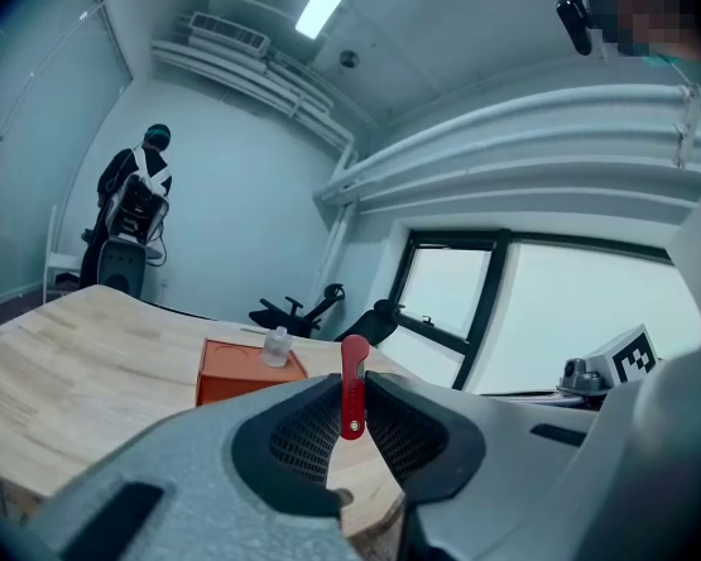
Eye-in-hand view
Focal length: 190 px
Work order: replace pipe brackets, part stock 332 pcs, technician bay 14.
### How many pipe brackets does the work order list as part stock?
332 pcs

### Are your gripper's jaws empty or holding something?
Holding something

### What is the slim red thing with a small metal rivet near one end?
It looks like a small folding knife or cutter with a red handle.

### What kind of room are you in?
You are in a plain white-walled room with exposed pipes near the ceiling and large windows.

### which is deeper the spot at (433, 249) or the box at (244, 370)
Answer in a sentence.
The spot at (433, 249) is the farther one.

